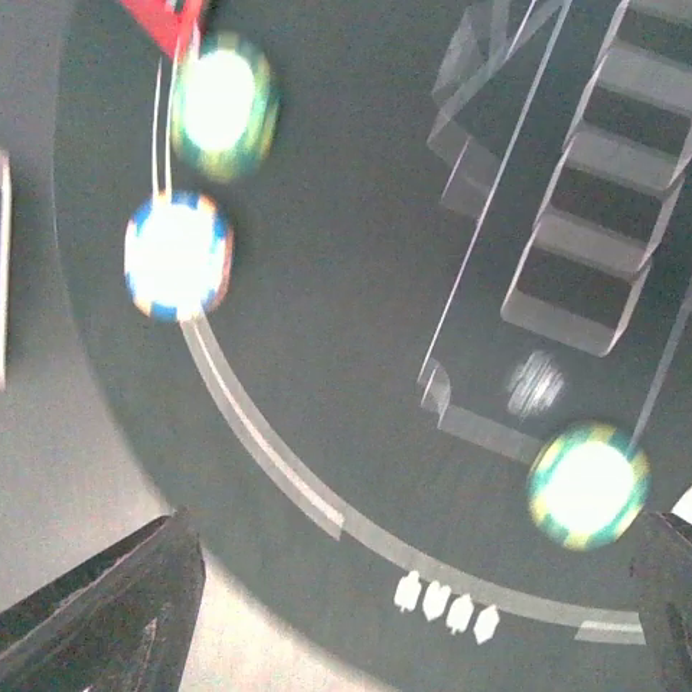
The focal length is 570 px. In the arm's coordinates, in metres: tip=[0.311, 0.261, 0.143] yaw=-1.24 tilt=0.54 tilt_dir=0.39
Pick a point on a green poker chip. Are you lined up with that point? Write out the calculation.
Green poker chip: at (227, 100)
Spot straight below the gripper: (428, 460)
Offset right in the picture ≈ -0.075 m
Offset up in the picture ≈ 0.138 m
Picture right, in the arm's axes = (cos(yaw), sin(yaw)) = (cos(-1.24), sin(-1.24)) = (0.325, -0.946)
Picture up, in the arm's axes = (-sin(yaw), cos(yaw)) = (0.946, 0.325)
Move = offset right × picture right + offset up × picture up = -0.075 × (0.325, -0.946) + 0.138 × (0.946, 0.325) = (0.106, 0.116) m
Target = tip + move = (0.311, 0.261) + (0.106, 0.116) = (0.417, 0.377) m
Distance to move = √(0.106² + 0.116²) = 0.157 m
Lined up (within 0.02 m)? 0.157 ≥ 0.02, so no
